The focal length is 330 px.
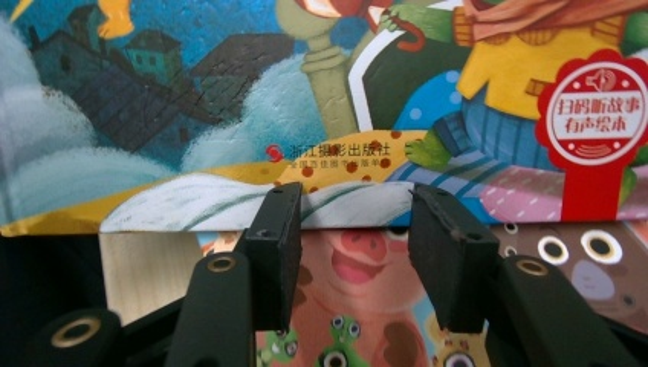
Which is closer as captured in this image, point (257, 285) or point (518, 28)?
point (257, 285)

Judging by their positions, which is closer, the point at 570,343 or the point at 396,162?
the point at 570,343

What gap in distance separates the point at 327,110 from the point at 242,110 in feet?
0.079

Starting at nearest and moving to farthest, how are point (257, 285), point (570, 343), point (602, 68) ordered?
1. point (570, 343)
2. point (257, 285)
3. point (602, 68)

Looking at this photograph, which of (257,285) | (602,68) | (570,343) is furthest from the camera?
(602,68)

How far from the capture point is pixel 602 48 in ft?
0.283

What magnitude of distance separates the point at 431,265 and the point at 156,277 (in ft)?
0.385

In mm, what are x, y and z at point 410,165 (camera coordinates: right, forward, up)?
(25, 94, 5)

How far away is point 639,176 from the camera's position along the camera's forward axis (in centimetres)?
9.3

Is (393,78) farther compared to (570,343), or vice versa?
(393,78)

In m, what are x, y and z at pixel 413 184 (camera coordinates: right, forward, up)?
(0.026, 0.095, 0.000)

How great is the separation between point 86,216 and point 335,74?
84 millimetres

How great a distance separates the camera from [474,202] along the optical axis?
0.095m

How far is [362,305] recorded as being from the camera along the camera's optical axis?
10.0 centimetres

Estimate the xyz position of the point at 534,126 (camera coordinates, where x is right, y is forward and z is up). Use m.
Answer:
(0.058, 0.090, 0.016)

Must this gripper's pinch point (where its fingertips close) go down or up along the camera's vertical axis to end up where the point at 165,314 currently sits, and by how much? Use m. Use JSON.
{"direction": "down", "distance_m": 0.017}

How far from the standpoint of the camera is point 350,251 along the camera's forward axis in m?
0.104

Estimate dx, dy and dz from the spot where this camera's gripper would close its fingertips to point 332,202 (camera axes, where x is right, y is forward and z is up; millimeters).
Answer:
(-6, -16, 1)

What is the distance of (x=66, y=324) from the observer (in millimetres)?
51

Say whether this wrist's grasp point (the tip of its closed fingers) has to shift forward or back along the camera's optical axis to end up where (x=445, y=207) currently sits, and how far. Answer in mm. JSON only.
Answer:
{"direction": "back", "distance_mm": 34}

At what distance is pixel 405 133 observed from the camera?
0.303ft

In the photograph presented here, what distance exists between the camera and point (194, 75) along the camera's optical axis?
3.64 inches

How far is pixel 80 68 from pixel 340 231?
0.088 m

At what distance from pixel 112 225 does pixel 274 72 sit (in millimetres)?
66

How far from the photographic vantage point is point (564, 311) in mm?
51

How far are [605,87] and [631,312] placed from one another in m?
0.066

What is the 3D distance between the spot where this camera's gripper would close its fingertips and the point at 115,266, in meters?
0.108
